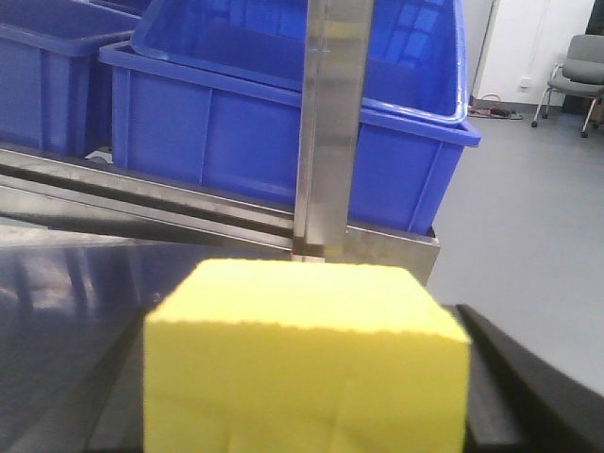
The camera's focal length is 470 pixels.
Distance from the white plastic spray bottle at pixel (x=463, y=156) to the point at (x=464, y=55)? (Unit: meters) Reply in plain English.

I can't see the white plastic spray bottle here.

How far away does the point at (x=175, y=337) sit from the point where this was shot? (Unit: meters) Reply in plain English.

The camera sees the point at (x=175, y=337) at a depth of 0.073 meters.

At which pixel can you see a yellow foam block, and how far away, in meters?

(x=308, y=377), 0.074 meters

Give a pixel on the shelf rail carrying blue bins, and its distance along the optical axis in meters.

(x=265, y=132), 0.580 meters

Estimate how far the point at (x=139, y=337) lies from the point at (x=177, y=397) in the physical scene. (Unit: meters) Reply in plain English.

The straight-line distance between the point at (x=177, y=397) and the point at (x=139, y=337) is 0.030 meters.

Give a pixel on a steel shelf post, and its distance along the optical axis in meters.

(x=329, y=122), 0.495 meters

